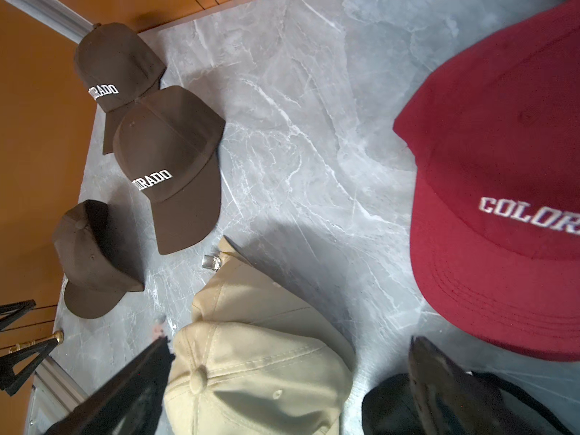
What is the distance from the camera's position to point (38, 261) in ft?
1.827

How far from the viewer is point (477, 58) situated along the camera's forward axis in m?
0.164

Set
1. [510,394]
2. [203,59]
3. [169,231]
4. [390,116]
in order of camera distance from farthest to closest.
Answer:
[203,59] → [169,231] → [390,116] → [510,394]

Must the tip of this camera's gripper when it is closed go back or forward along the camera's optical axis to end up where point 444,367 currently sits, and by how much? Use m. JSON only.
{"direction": "back", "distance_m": 0.021}

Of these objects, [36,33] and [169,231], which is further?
[36,33]

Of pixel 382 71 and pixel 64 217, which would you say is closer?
pixel 382 71

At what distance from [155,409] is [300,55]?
375 mm

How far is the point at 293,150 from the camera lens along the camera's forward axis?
12.83 inches

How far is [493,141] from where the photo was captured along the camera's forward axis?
0.153 meters

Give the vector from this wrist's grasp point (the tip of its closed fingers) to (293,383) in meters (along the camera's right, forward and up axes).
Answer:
(0.002, 0.103, -0.076)

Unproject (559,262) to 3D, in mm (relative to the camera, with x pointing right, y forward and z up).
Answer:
(193, 175, -30)

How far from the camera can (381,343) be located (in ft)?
0.839

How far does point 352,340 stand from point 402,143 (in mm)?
208

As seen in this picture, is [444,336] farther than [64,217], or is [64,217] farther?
[64,217]

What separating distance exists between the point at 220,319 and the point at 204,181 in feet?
0.705

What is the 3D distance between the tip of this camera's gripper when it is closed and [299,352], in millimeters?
117

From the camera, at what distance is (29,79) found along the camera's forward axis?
20.21 inches

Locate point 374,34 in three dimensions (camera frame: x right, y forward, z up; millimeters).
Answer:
(102, 290, 206)

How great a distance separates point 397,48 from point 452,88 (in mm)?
137

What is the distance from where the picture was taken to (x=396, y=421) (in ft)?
0.638

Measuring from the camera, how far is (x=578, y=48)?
12.6cm

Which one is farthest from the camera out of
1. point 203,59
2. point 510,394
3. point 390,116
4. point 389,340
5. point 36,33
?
point 36,33

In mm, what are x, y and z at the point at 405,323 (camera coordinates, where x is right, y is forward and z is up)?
(116, 248, -99)

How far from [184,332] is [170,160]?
0.698ft

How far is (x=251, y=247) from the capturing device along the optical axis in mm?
341

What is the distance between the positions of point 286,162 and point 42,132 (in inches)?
23.41

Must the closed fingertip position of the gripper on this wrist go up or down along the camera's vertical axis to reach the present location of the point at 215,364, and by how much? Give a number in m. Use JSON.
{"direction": "down", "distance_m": 0.059}
